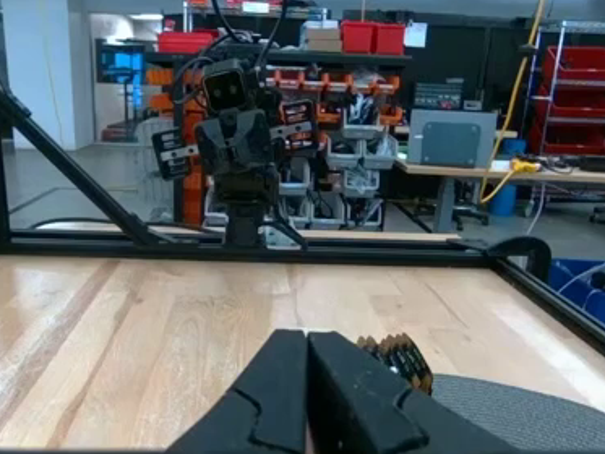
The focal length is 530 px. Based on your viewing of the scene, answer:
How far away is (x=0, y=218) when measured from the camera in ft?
2.30

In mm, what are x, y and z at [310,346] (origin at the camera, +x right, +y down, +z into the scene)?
(1, 21, 94)

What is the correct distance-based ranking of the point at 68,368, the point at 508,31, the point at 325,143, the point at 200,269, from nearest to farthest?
the point at 68,368, the point at 200,269, the point at 325,143, the point at 508,31

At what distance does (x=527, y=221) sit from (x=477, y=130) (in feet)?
6.38

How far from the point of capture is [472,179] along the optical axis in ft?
7.29

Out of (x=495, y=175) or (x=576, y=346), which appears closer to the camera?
(x=576, y=346)

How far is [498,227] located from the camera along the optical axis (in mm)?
3733

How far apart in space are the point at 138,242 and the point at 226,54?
288 millimetres

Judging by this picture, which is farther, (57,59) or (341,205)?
(57,59)

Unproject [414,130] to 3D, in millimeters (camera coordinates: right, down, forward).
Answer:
(459, -398, 2283)

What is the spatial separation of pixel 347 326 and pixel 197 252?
0.883ft

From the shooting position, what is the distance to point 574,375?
505 mm

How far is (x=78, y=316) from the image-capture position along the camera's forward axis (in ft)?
1.78

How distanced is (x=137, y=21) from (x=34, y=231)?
4241 mm

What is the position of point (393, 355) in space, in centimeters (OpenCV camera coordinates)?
(5.8, 8.3, 34.4)

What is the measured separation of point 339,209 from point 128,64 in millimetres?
2990

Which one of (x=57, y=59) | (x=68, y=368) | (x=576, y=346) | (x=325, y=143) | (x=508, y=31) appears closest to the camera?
(x=68, y=368)

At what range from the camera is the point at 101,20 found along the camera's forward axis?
444.5cm

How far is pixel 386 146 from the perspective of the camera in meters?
2.25

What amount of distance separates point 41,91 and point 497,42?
3.62 m

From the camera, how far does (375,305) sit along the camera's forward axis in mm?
628

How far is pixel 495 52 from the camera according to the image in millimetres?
3734

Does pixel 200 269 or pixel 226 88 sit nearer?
pixel 226 88
